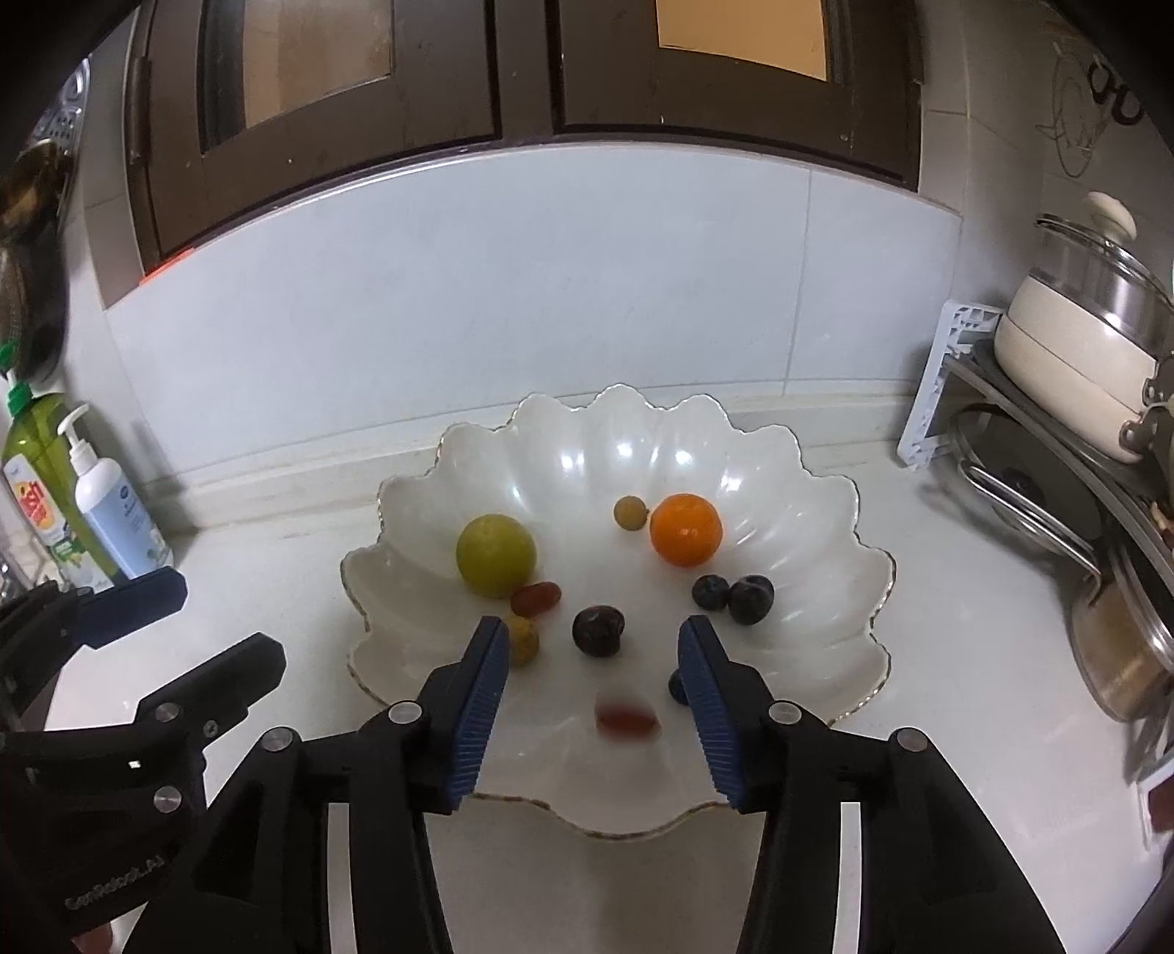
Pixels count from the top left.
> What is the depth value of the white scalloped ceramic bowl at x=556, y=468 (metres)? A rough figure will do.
The depth of the white scalloped ceramic bowl at x=556, y=468 is 0.32 metres.
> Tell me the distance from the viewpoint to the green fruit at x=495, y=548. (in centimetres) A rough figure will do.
The green fruit at x=495, y=548 lies at roughly 24 centimetres from the camera.
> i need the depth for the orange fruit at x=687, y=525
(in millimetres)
The camera is separated from the orange fruit at x=687, y=525 by 262 millimetres.
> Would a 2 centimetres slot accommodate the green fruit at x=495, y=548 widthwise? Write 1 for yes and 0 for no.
0
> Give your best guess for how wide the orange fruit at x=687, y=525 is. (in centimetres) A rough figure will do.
In reality, the orange fruit at x=687, y=525 is 4 centimetres wide.
